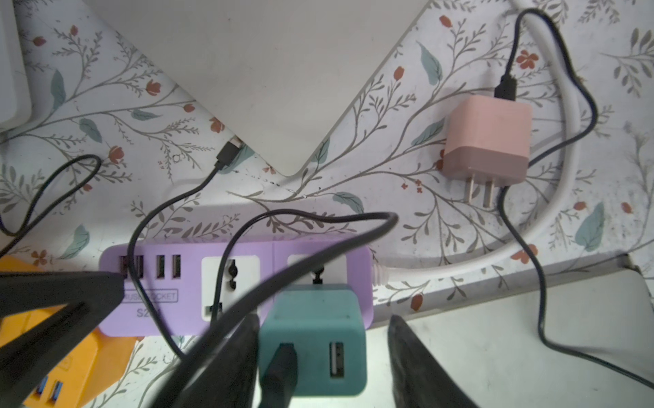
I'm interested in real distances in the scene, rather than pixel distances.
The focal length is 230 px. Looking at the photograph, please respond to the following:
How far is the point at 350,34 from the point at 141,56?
0.517 feet

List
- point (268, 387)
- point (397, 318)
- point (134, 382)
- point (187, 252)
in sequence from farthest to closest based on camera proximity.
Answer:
1. point (134, 382)
2. point (187, 252)
3. point (397, 318)
4. point (268, 387)

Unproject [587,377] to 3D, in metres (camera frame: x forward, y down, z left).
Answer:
(0.139, 0.101, -0.160)

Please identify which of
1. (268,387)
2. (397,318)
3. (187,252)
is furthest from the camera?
(187,252)

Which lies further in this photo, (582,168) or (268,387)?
(582,168)

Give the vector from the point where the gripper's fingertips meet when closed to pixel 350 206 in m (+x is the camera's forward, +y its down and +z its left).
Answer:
(0.068, -0.046, -0.018)

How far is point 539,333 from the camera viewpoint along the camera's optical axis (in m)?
0.141

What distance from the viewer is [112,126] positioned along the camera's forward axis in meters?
0.170

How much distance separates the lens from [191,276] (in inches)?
5.22

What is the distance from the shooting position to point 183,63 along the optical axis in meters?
0.158

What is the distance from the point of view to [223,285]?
0.435 ft

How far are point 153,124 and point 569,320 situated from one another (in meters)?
0.306

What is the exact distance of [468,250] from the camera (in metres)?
0.159

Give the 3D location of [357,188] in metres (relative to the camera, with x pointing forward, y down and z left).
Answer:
(0.164, -0.008, -0.024)

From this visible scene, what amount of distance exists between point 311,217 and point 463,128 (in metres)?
0.111

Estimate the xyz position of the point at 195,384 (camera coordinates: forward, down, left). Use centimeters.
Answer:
(6.2, 4.7, 3.5)

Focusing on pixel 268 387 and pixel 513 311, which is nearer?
pixel 268 387

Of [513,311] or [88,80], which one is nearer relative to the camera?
[513,311]

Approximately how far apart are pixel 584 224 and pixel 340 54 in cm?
20.1

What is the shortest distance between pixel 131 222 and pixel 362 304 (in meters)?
0.170

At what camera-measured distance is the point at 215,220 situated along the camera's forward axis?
0.164 m

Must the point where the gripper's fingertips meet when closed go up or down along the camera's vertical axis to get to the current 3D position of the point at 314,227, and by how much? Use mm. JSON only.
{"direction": "up", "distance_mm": 32}

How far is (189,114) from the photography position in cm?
17.0

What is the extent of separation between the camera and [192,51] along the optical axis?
0.518 ft

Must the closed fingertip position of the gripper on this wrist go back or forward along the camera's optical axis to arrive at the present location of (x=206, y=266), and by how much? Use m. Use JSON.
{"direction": "forward", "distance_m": 0.038}

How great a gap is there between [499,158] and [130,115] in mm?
255

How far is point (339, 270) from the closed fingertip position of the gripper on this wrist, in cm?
3.8
